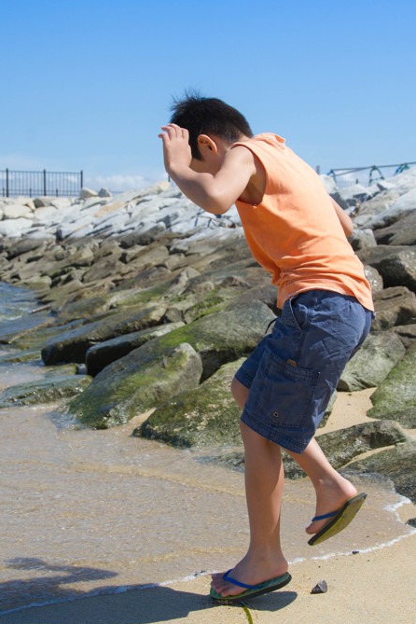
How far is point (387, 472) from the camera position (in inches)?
153

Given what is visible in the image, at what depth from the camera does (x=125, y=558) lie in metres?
3.03

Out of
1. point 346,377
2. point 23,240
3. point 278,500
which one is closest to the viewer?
point 278,500

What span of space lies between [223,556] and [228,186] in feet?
5.00

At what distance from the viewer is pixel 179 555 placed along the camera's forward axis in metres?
3.04

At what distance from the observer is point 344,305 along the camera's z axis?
2.41 m

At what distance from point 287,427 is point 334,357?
0.25 metres

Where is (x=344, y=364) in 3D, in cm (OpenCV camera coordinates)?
(41, 16, 241)

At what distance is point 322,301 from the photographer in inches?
94.0

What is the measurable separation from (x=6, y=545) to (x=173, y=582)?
2.88ft

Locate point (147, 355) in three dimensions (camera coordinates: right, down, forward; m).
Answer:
(-0.50, 0.36, 6.49)

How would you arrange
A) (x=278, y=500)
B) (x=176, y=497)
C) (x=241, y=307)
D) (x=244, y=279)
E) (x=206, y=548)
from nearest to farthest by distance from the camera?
(x=278, y=500) → (x=206, y=548) → (x=176, y=497) → (x=241, y=307) → (x=244, y=279)

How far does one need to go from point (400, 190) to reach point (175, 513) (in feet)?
44.1

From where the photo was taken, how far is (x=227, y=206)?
218cm

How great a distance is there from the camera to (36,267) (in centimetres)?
2492

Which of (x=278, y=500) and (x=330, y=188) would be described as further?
(x=330, y=188)

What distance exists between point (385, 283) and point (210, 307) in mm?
1810

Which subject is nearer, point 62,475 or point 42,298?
point 62,475

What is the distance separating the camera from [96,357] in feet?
25.0

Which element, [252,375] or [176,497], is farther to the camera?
[176,497]

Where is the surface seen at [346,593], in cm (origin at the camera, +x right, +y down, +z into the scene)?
(45, 91, 253)

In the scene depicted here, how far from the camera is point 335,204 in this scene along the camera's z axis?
2742 millimetres

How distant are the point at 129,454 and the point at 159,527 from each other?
151 cm
